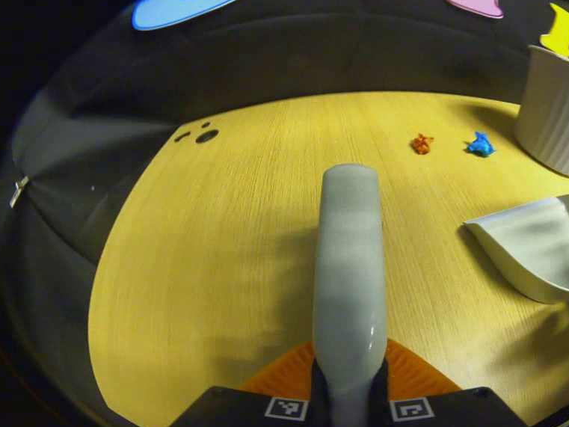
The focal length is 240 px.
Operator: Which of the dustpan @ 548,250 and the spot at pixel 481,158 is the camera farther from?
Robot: The spot at pixel 481,158.
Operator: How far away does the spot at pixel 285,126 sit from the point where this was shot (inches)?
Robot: 16.8 in.
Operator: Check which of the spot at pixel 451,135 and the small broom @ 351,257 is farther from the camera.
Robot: The spot at pixel 451,135.
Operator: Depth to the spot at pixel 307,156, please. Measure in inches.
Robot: 13.7 in.
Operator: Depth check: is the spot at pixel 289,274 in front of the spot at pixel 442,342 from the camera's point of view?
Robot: No.
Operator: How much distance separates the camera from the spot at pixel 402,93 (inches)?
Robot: 18.0 in.
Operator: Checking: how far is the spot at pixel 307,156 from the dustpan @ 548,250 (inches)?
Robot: 13.9 in.
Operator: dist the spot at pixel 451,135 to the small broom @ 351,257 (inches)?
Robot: 14.6 in.
